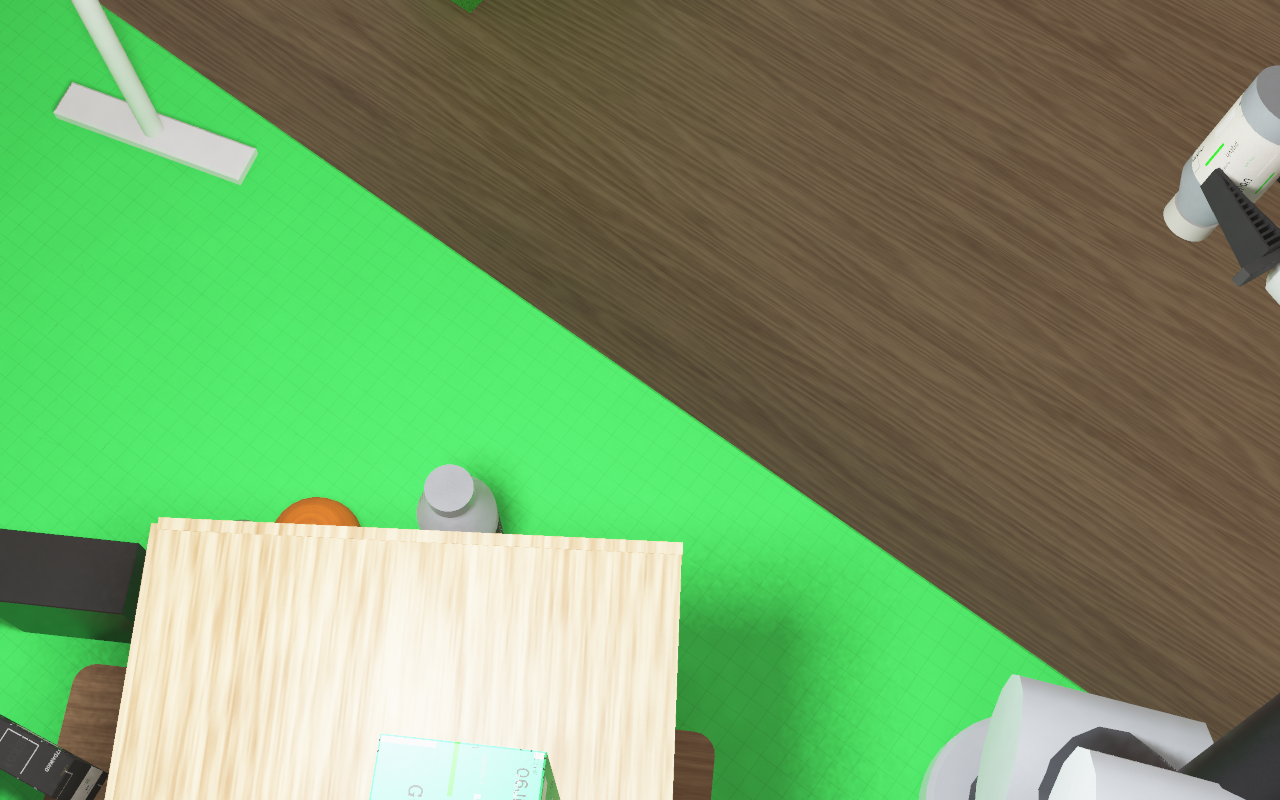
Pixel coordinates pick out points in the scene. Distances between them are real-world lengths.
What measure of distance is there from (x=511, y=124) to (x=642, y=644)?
4.577ft

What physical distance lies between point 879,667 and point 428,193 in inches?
45.81

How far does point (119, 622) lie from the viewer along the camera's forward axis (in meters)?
0.981

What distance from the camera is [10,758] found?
0.948m

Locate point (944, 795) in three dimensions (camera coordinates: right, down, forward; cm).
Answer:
(19.6, 25.5, 98.3)

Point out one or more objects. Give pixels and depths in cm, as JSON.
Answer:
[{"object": "box", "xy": [70, 585], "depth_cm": 96.2}]

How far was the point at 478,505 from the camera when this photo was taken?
947 mm

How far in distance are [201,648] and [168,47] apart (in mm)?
1527

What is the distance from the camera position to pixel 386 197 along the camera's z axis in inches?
79.47

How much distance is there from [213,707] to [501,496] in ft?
1.188

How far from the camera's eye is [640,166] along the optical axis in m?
2.041

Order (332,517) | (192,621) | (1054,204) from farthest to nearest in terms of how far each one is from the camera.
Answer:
(1054,204) → (332,517) → (192,621)

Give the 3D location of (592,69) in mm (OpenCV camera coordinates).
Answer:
(-65, -453, 2095)

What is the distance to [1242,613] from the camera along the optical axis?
1830 mm

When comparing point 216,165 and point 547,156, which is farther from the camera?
point 547,156

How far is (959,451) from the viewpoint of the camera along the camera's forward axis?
1.900m

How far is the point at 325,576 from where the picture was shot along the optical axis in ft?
2.558

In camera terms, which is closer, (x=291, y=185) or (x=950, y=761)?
(x=950, y=761)
